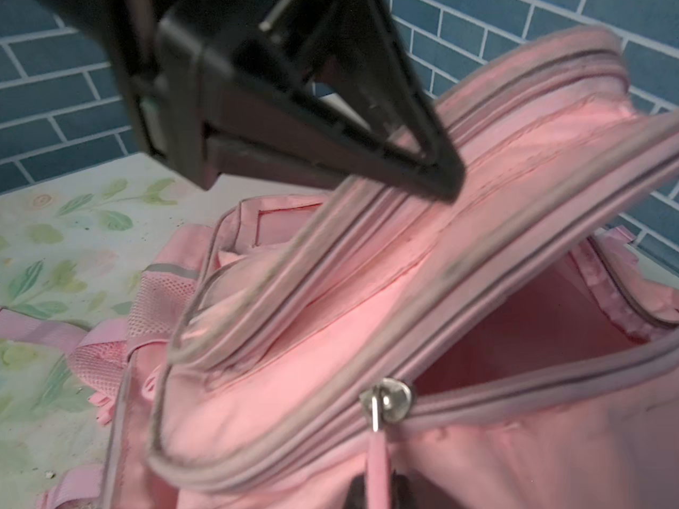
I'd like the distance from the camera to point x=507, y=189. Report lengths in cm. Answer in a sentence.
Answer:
The depth is 11.3 centimeters.
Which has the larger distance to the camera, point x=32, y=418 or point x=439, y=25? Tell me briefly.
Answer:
Looks like point x=439, y=25.
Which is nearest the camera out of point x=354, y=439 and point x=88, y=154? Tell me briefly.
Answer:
Point x=354, y=439, by the look of it.
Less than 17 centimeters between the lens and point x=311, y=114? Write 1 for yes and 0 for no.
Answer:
1
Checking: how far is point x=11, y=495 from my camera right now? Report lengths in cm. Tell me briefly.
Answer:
Looks like 27.2 centimeters.
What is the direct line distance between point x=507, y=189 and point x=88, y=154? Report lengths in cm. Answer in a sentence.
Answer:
That's roughly 65.7 centimeters.
